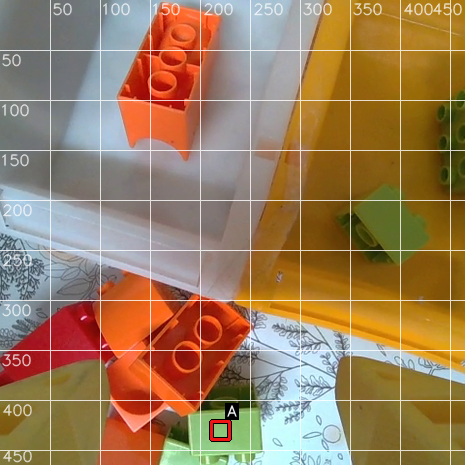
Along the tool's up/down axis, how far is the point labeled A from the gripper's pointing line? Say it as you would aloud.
seven centimetres down

